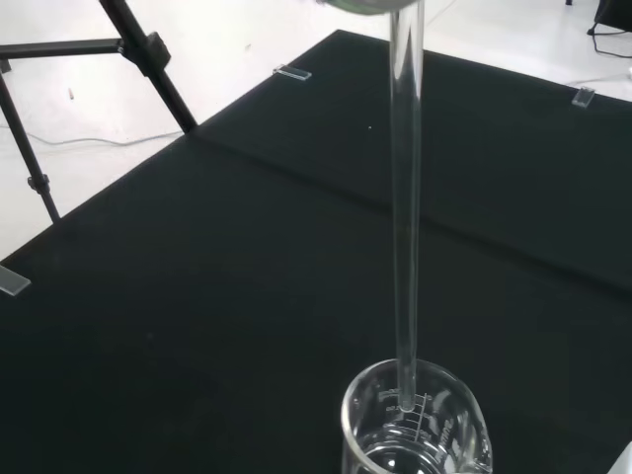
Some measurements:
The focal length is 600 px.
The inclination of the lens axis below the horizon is 41°.
